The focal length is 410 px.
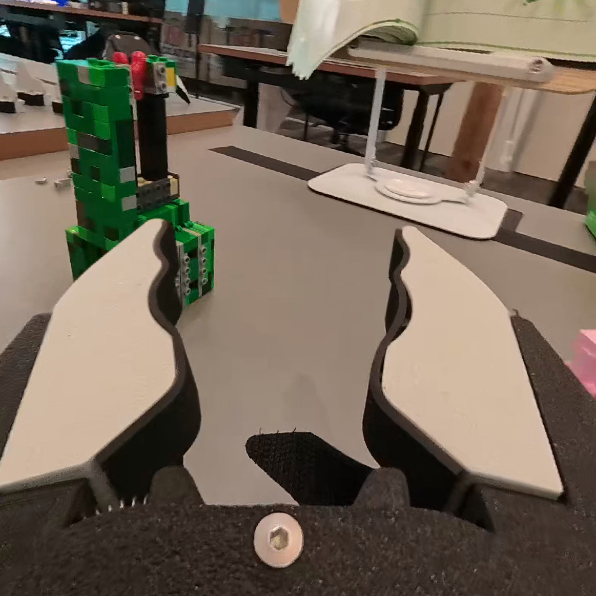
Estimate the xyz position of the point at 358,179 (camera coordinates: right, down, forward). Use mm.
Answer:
(82, -166, 553)

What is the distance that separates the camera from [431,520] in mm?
55

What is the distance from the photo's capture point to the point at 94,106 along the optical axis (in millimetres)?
188

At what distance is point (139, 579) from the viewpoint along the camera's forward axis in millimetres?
49

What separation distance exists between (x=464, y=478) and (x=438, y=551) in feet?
0.047

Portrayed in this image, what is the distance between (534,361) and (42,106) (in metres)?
0.741

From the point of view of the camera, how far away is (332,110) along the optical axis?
2.291 m

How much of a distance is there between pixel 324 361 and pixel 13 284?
0.214m

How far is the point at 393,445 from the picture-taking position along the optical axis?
7.5 centimetres

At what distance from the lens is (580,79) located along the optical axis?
372 mm

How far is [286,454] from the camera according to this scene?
12.4 centimetres

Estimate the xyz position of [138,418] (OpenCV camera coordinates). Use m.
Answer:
(-0.026, 0.019, 0.068)

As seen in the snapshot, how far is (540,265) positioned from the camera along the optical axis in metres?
0.400

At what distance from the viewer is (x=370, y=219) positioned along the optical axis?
447mm

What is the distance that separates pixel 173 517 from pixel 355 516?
0.023 metres

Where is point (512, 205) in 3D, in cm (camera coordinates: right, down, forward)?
(28.3, -12.7, 54.7)
